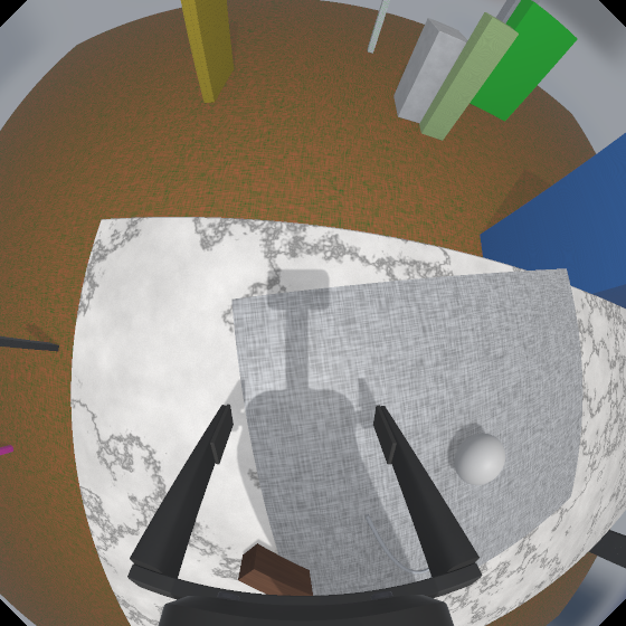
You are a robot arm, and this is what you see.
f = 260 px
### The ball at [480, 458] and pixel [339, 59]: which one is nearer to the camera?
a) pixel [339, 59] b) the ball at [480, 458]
b) the ball at [480, 458]

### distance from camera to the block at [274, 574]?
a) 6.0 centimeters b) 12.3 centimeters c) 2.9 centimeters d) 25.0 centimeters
b) 12.3 centimeters

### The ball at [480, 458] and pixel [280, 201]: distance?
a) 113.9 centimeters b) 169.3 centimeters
a) 113.9 centimeters

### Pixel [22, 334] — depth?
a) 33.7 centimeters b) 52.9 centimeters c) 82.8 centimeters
c) 82.8 centimeters

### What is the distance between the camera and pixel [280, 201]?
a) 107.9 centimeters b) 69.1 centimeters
a) 107.9 centimeters

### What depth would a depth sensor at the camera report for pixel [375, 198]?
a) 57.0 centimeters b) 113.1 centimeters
b) 113.1 centimeters

